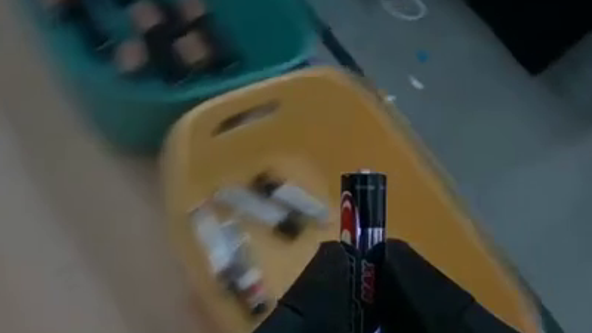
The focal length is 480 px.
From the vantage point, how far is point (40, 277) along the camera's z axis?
0.179 meters

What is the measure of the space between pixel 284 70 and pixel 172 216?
76mm

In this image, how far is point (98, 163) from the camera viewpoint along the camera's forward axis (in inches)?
8.26

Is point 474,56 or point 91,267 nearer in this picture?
point 91,267

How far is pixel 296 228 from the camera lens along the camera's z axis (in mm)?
227

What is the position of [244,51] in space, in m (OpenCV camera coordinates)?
(-0.025, -0.058, 0.244)

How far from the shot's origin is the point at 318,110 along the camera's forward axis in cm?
21.7

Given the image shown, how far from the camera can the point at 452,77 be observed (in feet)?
6.023

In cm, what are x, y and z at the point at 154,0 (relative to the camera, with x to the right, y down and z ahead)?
(-7.3, -8.6, 25.3)

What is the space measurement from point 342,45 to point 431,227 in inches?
59.89

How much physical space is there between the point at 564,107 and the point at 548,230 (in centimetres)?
74.0

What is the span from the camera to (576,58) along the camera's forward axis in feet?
7.814

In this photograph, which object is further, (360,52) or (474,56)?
(474,56)

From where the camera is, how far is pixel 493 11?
212.5 cm

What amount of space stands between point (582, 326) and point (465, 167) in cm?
61.2

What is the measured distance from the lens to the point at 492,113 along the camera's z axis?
72.04 inches

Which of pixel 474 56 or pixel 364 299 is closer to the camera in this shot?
pixel 364 299

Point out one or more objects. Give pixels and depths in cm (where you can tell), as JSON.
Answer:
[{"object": "teal bin", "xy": [231, 74]}, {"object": "yellow bin", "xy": [453, 230], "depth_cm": 20.0}]
